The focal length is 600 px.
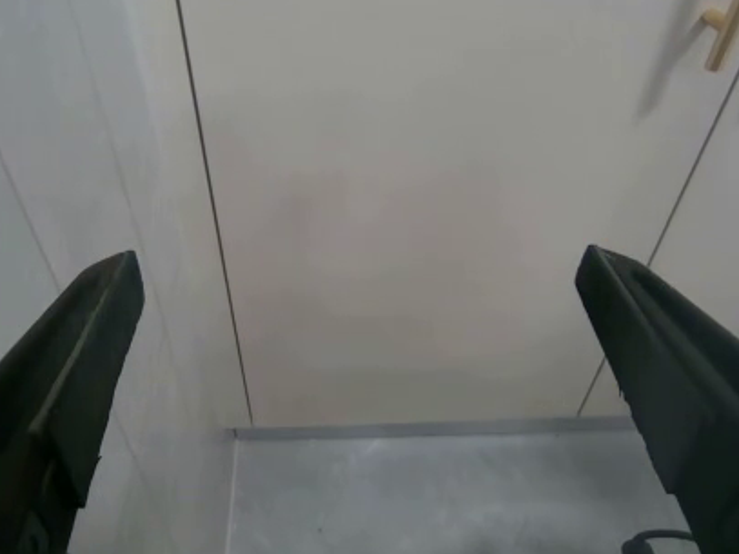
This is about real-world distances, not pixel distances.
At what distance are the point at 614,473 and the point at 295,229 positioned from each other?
0.58 meters

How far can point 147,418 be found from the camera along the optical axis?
41.8 cm

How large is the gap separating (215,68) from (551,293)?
1.183ft

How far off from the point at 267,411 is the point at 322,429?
119 millimetres

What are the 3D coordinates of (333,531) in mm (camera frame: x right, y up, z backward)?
(-46, -319, -730)

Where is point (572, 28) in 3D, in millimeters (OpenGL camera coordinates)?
(131, 161, -399)

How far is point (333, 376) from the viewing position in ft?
2.19

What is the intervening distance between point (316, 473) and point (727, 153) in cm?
58.1

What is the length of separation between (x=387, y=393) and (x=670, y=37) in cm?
44.5

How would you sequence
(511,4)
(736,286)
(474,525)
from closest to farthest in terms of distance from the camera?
(511,4), (736,286), (474,525)

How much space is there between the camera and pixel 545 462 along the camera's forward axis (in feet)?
2.69

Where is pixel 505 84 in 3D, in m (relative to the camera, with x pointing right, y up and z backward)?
(0.094, 0.135, -0.427)

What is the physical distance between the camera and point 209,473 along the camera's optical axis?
62.6 cm

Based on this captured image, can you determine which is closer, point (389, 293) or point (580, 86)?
point (580, 86)

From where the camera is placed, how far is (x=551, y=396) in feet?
2.29

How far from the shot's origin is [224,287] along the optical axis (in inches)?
22.27

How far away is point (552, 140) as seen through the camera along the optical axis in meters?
0.46

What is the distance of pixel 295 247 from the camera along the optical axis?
0.53 meters

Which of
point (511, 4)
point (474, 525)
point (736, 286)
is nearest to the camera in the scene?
point (511, 4)

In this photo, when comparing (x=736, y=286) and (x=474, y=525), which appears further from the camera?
(x=474, y=525)

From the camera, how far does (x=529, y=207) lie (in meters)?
0.50

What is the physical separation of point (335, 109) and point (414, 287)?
0.20m
